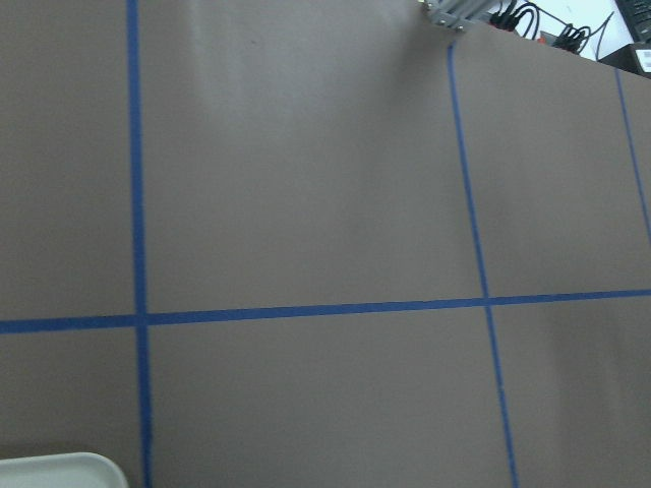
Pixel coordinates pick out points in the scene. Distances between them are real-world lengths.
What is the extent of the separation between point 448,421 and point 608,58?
883mm

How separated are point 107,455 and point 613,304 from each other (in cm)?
68.6

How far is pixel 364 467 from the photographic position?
1.532 feet

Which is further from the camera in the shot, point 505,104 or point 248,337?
point 505,104

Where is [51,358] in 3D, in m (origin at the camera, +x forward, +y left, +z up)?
(0.366, 0.213, -0.087)

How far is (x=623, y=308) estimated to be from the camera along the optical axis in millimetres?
706

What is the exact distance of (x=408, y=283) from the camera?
0.536 metres

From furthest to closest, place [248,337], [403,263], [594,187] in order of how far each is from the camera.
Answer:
[594,187] → [403,263] → [248,337]

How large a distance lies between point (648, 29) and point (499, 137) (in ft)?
2.550

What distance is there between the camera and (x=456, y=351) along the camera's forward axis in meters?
0.548

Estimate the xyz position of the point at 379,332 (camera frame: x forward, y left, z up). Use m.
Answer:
(0.506, -0.057, -0.092)

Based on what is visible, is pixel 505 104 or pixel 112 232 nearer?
pixel 112 232

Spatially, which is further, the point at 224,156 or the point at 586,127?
the point at 586,127

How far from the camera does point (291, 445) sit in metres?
0.439

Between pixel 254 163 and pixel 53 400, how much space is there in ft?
0.886

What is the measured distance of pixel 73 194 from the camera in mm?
395

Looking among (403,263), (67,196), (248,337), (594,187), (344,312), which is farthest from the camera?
(594,187)

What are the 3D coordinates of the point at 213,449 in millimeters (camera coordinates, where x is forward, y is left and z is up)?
(407, 97, -175)

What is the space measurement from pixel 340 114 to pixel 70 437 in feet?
1.328

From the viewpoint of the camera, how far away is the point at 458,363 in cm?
54.5

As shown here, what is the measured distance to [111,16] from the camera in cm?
43.8

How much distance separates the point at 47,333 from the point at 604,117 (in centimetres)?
85.1

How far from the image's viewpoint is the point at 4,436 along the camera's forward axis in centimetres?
34.3
